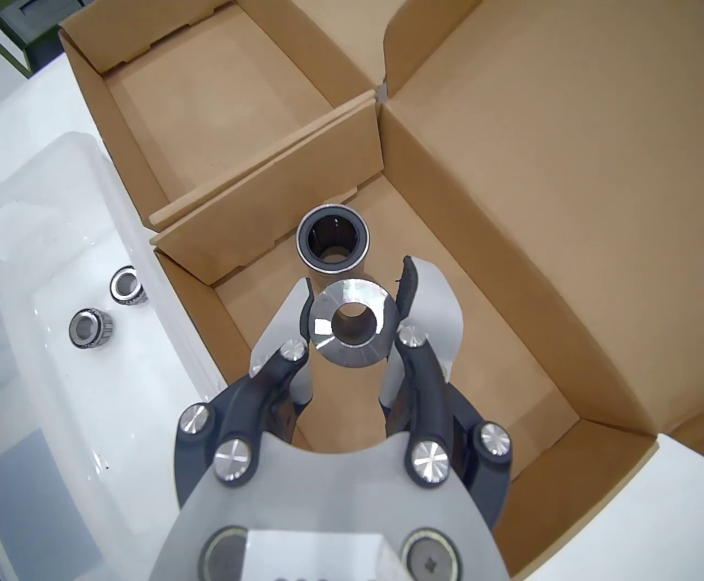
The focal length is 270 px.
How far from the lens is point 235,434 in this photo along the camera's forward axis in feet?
0.20

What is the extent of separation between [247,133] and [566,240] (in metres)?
0.30

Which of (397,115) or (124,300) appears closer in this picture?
(397,115)

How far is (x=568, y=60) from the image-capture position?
142 millimetres

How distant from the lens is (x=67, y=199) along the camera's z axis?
214mm

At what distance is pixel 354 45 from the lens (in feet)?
0.69

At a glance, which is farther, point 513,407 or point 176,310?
point 513,407

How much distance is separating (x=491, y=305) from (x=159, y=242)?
272mm

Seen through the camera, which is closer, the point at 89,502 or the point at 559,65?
the point at 559,65

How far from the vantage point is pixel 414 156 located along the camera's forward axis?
203mm

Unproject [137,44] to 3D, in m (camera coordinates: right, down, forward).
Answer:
(-0.254, -0.289, 0.295)

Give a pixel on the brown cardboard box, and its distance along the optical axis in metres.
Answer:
[495,193], 0.173 metres

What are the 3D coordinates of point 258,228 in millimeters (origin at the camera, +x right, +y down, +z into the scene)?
(-73, -44, 225)

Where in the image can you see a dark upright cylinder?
[333, 259]

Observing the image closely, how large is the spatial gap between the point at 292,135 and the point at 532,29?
0.569 feet

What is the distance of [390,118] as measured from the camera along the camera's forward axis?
0.20 meters

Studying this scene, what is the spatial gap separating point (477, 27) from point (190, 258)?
10.48 inches

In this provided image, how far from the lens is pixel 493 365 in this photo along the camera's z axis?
0.22 metres

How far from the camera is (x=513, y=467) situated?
0.20m
